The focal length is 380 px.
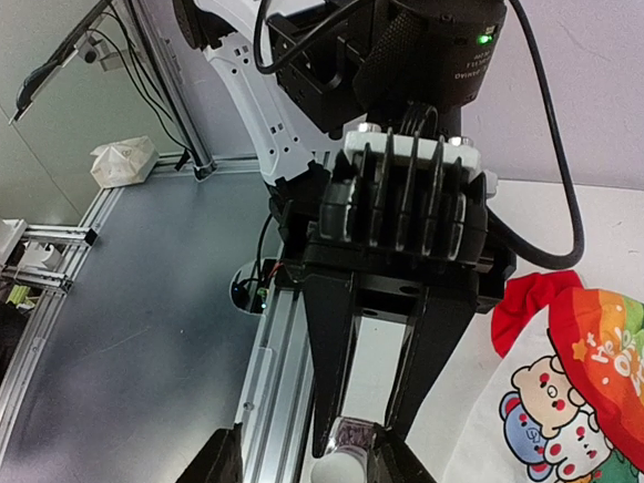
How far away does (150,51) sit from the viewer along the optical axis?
0.556 m

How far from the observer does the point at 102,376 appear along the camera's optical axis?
20.10 inches

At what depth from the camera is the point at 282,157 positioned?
1.508ft

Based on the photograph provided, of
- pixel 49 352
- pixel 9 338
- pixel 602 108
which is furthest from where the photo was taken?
pixel 9 338

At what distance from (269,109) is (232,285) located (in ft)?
0.924

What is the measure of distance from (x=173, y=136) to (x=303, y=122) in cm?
37.2

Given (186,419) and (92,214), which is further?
(92,214)

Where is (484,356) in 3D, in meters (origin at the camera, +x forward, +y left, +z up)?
(0.457, -0.215, -0.149)

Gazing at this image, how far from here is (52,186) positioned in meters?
1.434

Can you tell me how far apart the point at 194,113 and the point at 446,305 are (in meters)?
0.678

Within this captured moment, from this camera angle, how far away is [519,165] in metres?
0.631

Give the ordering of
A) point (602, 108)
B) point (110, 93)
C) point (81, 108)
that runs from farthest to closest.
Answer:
point (81, 108) → point (110, 93) → point (602, 108)

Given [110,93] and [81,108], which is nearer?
[110,93]

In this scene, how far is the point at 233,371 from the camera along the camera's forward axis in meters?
0.492

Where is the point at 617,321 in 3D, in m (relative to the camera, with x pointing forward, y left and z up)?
(0.369, -0.368, -0.097)

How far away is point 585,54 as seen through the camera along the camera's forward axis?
44.3 centimetres

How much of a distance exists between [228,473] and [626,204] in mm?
785

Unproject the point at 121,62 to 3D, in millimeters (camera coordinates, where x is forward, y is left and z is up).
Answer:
(636, 398, 362)

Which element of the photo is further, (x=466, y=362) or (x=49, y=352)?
(x=49, y=352)

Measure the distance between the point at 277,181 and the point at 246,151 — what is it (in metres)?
0.305

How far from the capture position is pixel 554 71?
48.2 centimetres

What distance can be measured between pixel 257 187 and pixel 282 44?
50.0 cm

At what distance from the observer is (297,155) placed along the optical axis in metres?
0.467
